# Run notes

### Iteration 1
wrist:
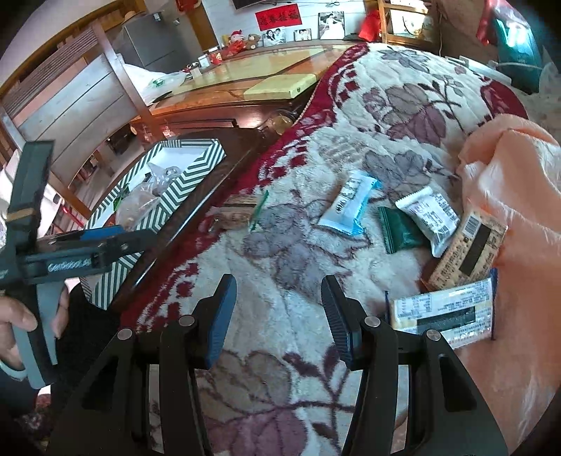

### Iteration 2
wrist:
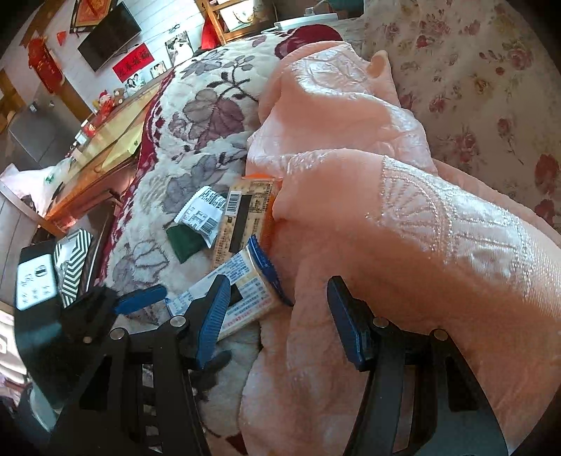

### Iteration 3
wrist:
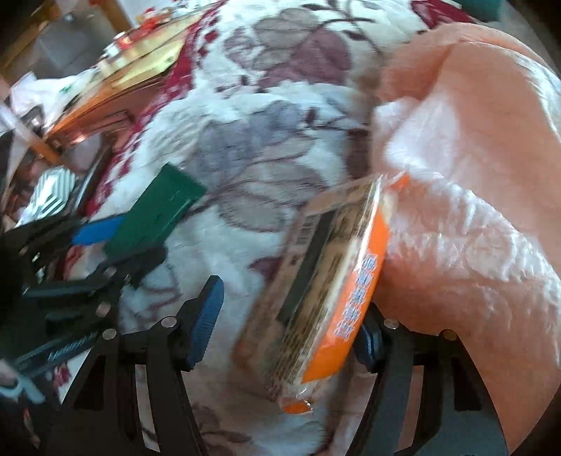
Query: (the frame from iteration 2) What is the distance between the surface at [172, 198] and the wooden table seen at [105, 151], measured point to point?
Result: 0.604 m
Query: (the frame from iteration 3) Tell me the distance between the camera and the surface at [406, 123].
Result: 0.105 m
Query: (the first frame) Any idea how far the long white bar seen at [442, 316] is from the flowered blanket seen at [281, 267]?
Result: 0.157 m
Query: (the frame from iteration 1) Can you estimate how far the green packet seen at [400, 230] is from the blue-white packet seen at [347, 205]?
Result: 0.064 m
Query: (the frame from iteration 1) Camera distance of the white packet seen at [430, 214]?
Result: 0.184 m
